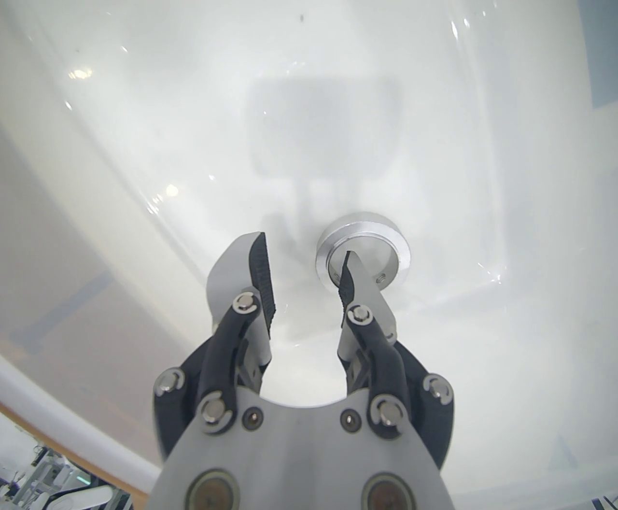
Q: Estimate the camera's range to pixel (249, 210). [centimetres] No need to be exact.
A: 13 cm
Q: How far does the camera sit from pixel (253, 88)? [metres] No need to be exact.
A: 0.10 m
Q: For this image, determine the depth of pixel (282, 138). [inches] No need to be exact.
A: 4 in
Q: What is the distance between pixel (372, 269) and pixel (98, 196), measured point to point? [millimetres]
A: 168 mm
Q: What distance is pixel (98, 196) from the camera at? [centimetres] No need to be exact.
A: 13 cm
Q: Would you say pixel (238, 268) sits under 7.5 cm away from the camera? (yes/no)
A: no
